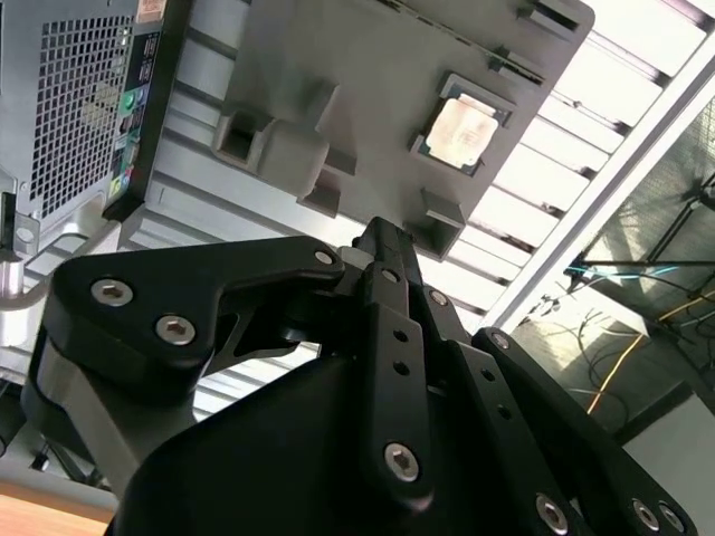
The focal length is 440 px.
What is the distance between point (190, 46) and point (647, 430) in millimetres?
2008

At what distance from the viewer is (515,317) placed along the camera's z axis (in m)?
0.436

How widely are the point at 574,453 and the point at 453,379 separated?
29 millimetres

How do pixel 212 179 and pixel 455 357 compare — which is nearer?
pixel 455 357

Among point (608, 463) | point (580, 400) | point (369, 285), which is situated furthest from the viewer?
point (580, 400)

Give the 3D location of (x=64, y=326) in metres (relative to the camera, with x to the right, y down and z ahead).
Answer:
(-0.045, 0.009, 0.067)

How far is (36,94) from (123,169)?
0.455 ft

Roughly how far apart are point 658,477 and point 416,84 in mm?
1873

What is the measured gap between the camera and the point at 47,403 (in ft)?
0.255

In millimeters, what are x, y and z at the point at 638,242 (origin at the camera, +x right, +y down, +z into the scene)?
(843, -68, 1307)

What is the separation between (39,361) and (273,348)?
0.048 meters

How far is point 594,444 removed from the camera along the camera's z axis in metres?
0.091

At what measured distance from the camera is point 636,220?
127.0 cm

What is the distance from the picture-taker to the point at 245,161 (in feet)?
1.046

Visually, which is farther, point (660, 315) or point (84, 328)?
point (660, 315)

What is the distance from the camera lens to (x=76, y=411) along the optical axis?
2.81 inches

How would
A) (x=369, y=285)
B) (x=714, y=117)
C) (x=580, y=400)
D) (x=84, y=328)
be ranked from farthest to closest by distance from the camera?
1. (x=580, y=400)
2. (x=714, y=117)
3. (x=369, y=285)
4. (x=84, y=328)

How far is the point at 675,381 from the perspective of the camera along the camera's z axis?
1605 mm

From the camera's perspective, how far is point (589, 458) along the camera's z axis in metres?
0.089

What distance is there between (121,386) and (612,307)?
1.578m

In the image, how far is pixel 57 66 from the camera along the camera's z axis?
21.1 cm

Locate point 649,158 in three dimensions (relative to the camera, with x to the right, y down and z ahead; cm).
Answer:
(23.3, -8.6, 34.7)

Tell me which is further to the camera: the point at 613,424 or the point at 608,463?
the point at 613,424
